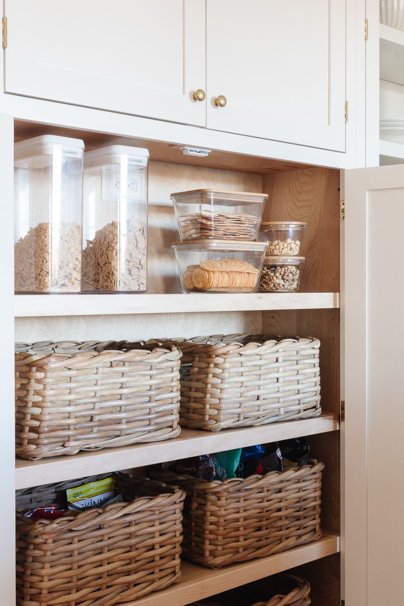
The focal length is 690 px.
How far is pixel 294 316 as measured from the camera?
2.05 metres

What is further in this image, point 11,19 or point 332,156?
point 332,156

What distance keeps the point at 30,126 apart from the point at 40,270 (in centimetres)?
28

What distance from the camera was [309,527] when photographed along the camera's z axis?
5.85 ft

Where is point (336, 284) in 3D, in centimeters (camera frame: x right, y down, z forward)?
(36, -5, 185)

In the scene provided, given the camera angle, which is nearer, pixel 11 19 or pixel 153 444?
pixel 11 19

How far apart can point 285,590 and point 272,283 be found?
822mm

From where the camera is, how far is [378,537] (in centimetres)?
173

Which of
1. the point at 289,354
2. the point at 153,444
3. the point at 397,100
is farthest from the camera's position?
the point at 397,100

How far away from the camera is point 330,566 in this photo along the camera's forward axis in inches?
74.6

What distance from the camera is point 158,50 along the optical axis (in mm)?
1391

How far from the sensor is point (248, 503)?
64.6 inches

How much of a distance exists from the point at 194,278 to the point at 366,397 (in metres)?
0.54

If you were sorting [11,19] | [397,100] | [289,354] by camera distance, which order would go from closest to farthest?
[11,19] → [289,354] → [397,100]

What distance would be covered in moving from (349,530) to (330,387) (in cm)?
38

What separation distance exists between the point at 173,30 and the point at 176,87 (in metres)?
0.11

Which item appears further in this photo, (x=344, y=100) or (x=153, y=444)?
(x=344, y=100)

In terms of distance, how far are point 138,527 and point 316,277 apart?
87 cm

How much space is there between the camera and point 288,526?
1.74 metres

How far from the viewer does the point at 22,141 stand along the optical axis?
1.33 m

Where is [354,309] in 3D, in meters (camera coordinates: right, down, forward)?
(0.39, 0.02, 1.78)

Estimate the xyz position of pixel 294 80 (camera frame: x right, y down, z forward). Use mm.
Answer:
(218, -525, 1664)

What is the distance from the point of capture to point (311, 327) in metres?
1.98
